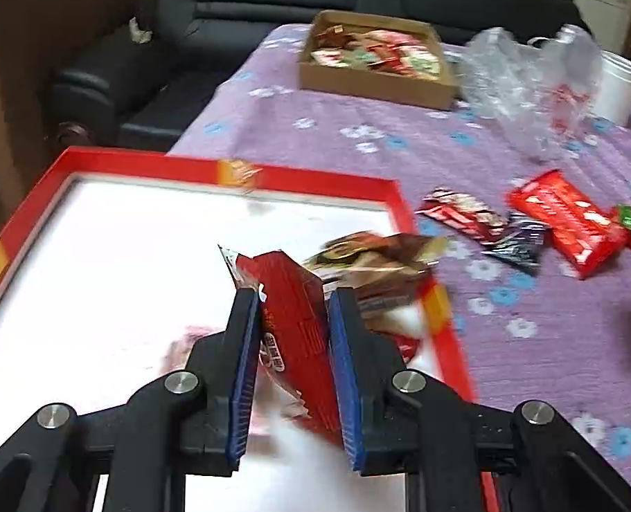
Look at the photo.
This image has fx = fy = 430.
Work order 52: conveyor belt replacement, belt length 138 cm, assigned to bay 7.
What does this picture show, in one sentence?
A robotic gripper grasps a red packet above a red-edged white surface, with more wrapped snacks on a purple floral cloth nearby.
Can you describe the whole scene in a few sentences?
A black two-jawed gripper holds a red packet over a white surface with a red border, where other wrappers lie. Beside it, a purple floral cloth holds more shiny packets, an open cardboard box of wrapped items and some clear crumpled plastic. Black sofa-like seating stands in the background.
Which lies at a shorter distance from the camera: the red snack packet at pixel (x=293, y=324) or the point at pixel (x=618, y=89)?
The red snack packet
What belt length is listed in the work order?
138 cm
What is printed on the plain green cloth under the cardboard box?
The cloth is not plain green; it is purple with white and blue flowers.
